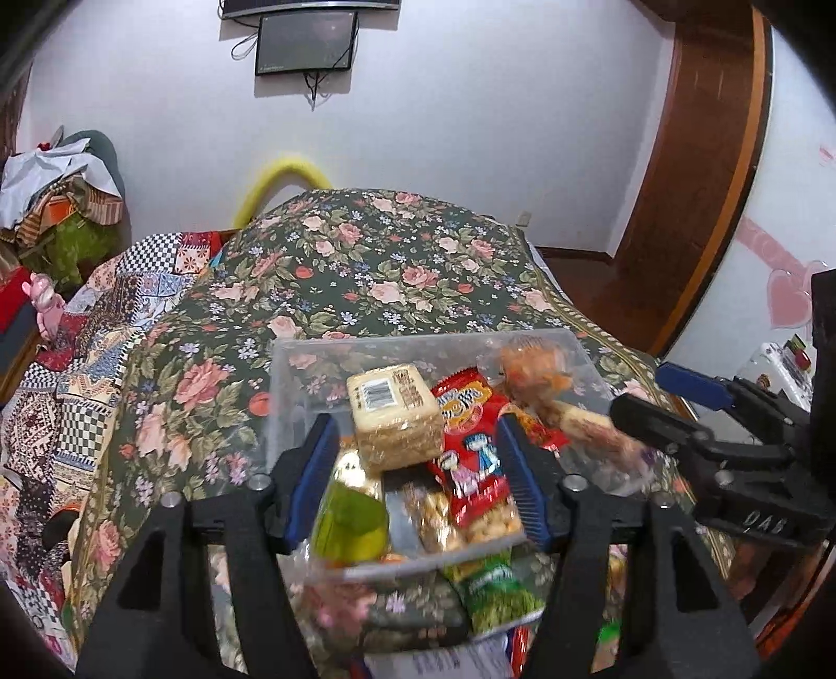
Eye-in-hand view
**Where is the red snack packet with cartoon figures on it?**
In the clear plastic container

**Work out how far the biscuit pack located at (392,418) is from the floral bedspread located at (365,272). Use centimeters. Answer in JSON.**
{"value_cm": 36.0}

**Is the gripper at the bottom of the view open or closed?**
Open

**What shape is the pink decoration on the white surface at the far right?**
Heart

